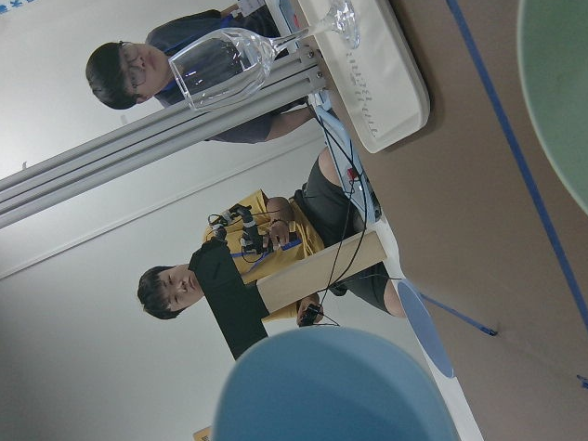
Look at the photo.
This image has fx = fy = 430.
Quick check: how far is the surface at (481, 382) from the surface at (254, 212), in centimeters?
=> 123.5 cm.
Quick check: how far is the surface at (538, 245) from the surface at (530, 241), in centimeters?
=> 0.8 cm.
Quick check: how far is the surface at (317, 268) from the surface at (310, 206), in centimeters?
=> 41.0 cm.
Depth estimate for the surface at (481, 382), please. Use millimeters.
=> 592 mm.
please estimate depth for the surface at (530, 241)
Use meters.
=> 0.325 m.
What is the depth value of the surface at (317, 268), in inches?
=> 51.0 in.
